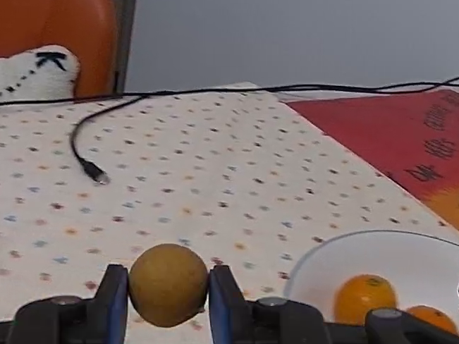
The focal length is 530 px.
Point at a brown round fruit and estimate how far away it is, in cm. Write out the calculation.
Location: (168, 295)
Edges: (168, 244), (168, 327)
Size in pixels = 327 − 244 = 83 px
Real size ≈ 2.4 cm
Distance from the camera = focal length × real size ÷ size in pixels = 530 × 2.4 ÷ 83 = 15.3 cm
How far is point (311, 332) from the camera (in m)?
0.091
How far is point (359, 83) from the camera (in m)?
1.097
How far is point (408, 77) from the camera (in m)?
0.985
